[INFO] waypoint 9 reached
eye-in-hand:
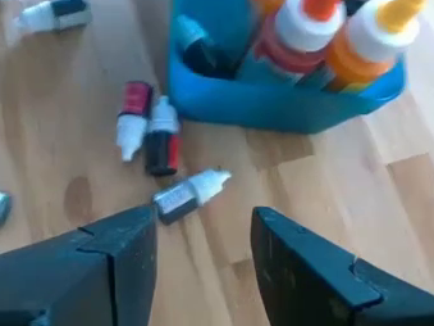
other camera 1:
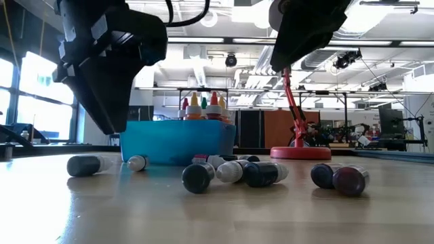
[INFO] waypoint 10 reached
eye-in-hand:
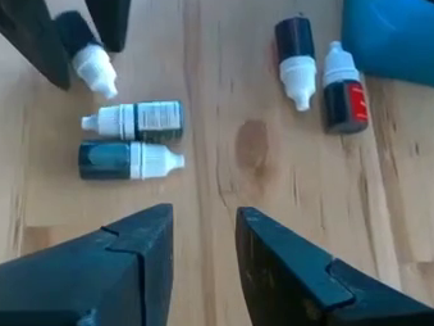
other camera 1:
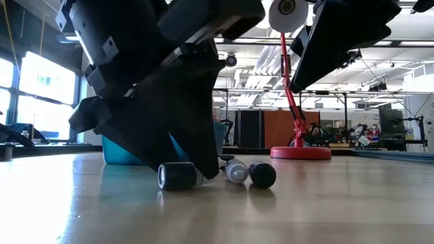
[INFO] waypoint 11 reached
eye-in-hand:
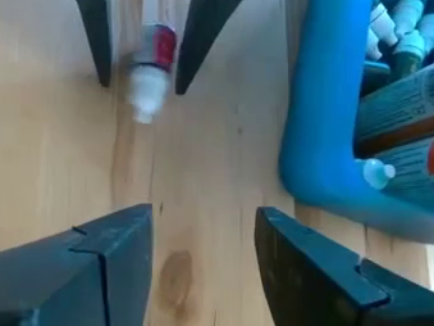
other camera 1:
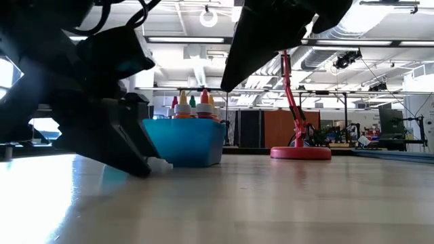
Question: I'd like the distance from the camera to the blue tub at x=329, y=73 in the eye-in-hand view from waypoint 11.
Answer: 0.201 m.

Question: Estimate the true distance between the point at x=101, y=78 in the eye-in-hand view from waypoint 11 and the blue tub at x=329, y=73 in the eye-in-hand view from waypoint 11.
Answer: 0.107 m.

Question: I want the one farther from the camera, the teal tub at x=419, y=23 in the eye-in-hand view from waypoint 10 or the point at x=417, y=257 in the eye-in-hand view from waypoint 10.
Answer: The point at x=417, y=257 in the eye-in-hand view from waypoint 10.

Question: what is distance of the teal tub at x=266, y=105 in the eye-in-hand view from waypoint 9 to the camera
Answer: 0.233 m.

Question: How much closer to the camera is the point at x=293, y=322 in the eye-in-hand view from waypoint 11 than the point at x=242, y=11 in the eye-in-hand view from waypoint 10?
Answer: 0.151 m.

